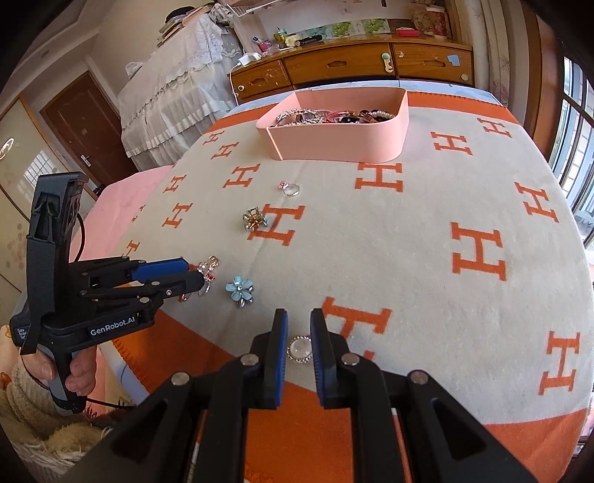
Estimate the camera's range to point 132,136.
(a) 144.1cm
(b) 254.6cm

(a)

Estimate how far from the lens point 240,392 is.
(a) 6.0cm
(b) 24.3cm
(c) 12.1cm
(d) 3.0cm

(a)

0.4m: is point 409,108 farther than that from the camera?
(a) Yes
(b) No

(b)

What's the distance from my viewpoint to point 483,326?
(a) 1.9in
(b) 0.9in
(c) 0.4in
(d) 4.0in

(d)

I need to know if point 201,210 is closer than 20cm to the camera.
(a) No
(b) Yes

(a)

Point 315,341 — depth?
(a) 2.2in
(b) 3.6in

(b)

